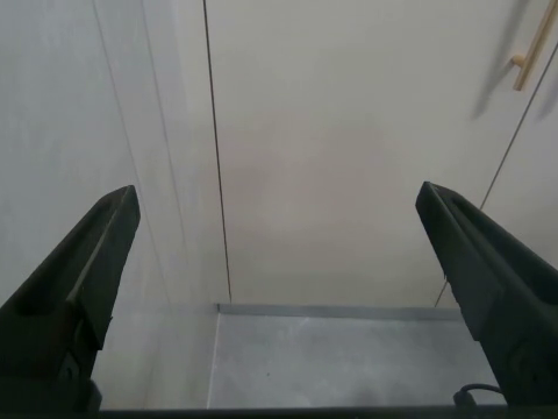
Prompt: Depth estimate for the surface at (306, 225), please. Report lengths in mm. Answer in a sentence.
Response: In camera coordinates, the surface at (306, 225) has a depth of 607 mm.

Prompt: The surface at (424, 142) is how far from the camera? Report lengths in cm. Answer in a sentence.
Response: The camera sees the surface at (424, 142) at a depth of 52 cm.

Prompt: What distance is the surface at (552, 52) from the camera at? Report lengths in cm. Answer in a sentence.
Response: The z-distance from the camera to the surface at (552, 52) is 46 cm.

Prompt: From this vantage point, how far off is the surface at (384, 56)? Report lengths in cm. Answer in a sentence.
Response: The z-distance from the camera to the surface at (384, 56) is 45 cm.

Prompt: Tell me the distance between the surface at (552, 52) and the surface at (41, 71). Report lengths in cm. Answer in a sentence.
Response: As the crow flies, the surface at (552, 52) to the surface at (41, 71) is 53 cm.

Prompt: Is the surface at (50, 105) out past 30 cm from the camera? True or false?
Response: false

